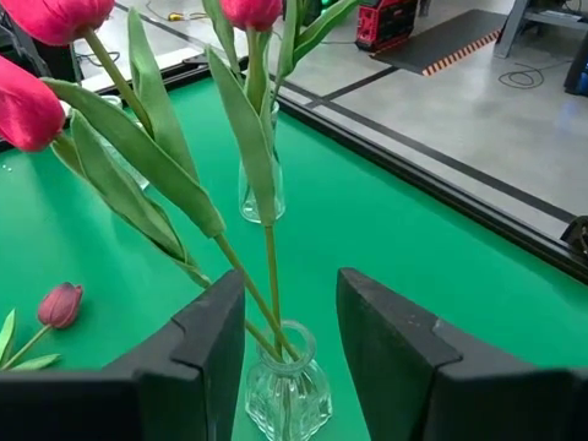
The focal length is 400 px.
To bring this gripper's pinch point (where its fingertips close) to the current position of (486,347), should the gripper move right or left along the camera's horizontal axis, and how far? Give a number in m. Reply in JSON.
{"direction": "right", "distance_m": 0.030}

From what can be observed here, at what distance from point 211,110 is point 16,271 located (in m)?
0.412

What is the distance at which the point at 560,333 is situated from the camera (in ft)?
1.241

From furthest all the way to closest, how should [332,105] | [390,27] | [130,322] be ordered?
[390,27], [332,105], [130,322]

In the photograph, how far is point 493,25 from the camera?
3184 mm

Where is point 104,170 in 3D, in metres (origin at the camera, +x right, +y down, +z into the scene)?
(-0.074, -0.020, 0.149)

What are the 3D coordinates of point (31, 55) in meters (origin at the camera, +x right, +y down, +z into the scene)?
(-0.392, -0.246, 0.553)

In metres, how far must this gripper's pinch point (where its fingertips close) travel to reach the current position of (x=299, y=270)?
0.329

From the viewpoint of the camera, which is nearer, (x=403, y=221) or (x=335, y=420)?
(x=335, y=420)

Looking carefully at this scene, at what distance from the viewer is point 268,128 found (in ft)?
0.712

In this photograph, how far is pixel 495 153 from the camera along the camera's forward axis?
201.7cm

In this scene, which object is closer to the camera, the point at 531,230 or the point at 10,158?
the point at 531,230

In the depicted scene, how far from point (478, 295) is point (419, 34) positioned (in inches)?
124.47

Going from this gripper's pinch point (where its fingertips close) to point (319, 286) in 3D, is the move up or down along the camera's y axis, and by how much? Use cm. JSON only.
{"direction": "down", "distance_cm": 5.1}

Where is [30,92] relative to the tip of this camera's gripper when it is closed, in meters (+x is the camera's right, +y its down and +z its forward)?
(-0.091, -0.062, 0.017)

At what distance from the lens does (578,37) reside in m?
2.972

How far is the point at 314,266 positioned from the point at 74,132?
33.1 cm

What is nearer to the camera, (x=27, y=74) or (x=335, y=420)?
(x=27, y=74)

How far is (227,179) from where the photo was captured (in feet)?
1.823

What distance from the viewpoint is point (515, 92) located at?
96.30 inches

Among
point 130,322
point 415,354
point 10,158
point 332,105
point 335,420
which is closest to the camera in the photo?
point 415,354

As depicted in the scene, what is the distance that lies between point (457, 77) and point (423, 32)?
750 mm

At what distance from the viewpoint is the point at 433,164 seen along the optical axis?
195.7 cm

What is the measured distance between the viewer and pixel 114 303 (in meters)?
0.405

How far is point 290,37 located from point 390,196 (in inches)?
10.29

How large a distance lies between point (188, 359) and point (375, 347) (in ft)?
0.121

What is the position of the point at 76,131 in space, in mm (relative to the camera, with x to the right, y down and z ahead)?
(-79, -32, 137)
